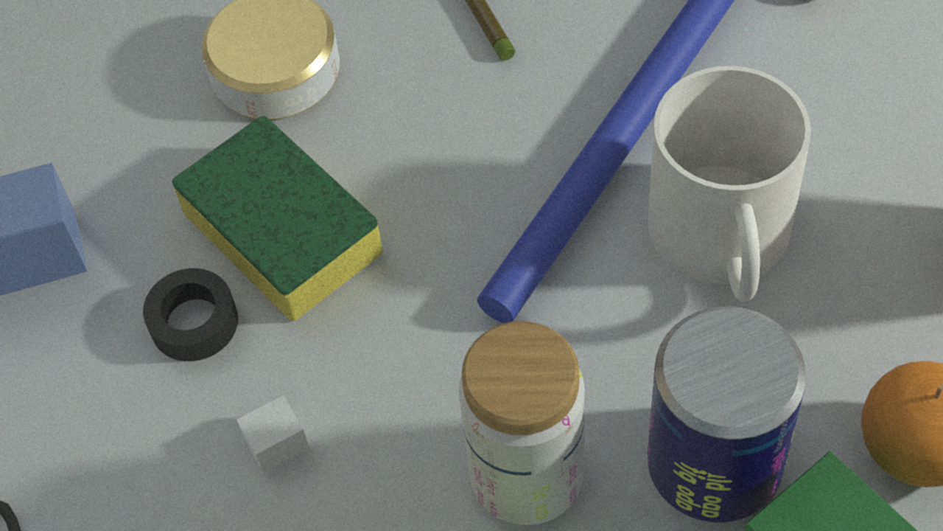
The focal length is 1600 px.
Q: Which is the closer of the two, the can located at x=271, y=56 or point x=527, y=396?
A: point x=527, y=396
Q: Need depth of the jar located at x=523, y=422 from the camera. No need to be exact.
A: 30 inches
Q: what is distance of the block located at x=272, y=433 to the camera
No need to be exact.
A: 35 inches
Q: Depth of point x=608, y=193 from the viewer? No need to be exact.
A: 39 inches
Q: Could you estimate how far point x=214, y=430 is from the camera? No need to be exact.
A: 36 inches
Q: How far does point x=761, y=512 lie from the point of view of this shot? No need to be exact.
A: 31 inches
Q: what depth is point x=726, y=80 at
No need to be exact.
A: 36 inches
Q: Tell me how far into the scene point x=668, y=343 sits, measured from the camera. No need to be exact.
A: 31 inches
